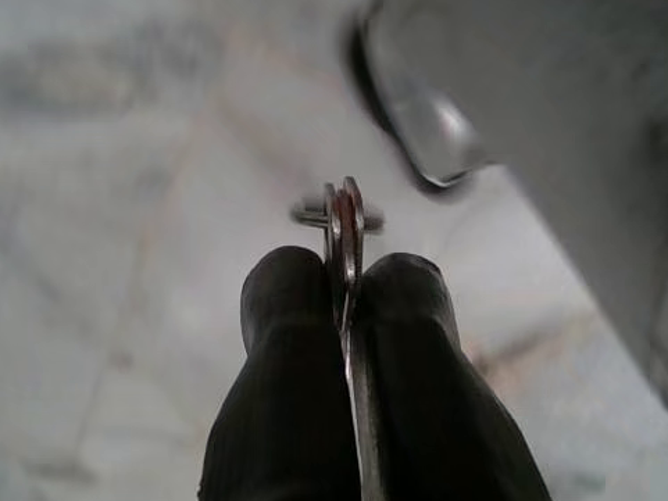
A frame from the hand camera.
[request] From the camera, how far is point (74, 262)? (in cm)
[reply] Its depth is about 65.8 centimeters.
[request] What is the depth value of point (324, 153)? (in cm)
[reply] Somewhere near 57.9 centimeters.
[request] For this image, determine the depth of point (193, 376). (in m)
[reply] The camera is 0.699 meters from point (193, 376).
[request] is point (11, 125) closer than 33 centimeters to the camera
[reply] no
